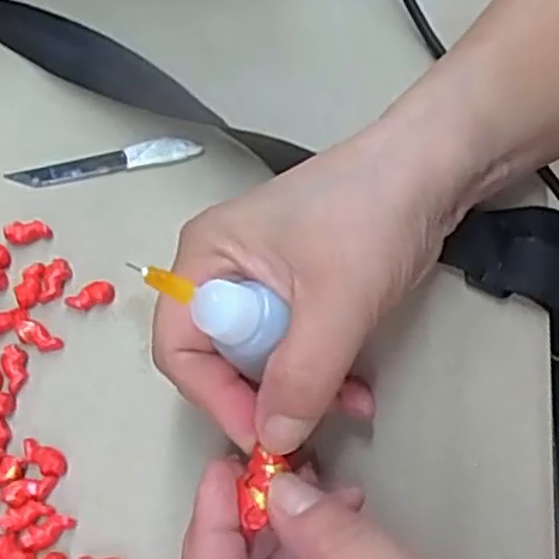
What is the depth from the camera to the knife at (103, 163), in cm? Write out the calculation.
Opposite edges: (9, 181), (201, 145)
Real size parallel to the image plane ≈ 8.2 cm
Apparent size = √((201 − 9)² + (181 − 145)²) = 195 px
Focal length ≈ 750 px
Depth = focal length × real size / apparent size = 750 × 8.2 / 195 = 31.5 cm
